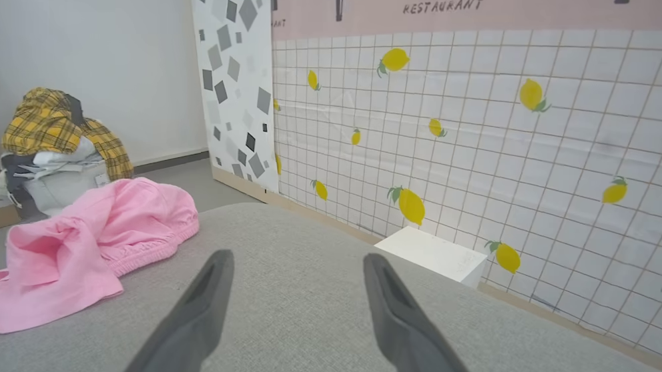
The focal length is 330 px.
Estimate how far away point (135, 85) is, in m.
1.649
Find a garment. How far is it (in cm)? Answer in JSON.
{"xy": [87, 249], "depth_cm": 32.1}
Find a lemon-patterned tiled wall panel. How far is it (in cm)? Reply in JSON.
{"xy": [494, 158], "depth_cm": 69.0}
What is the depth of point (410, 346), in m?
0.074
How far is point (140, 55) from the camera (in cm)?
160.5
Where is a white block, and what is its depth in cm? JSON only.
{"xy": [433, 255], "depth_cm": 78.0}
